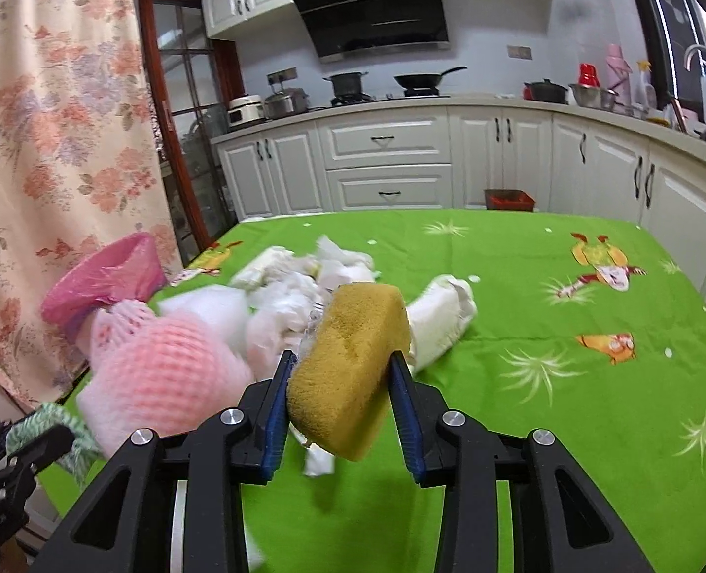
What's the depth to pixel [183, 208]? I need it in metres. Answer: Its depth is about 1.831 metres.
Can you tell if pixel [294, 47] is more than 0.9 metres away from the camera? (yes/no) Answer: yes
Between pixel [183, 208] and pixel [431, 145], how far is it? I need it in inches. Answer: Around 65.3 inches, point to point.
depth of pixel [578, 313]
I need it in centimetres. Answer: That's 24.0 centimetres.
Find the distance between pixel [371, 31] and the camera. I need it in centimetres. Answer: 145.3 centimetres, roughly.
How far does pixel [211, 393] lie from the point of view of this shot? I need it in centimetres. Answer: Roughly 16.1 centimetres.
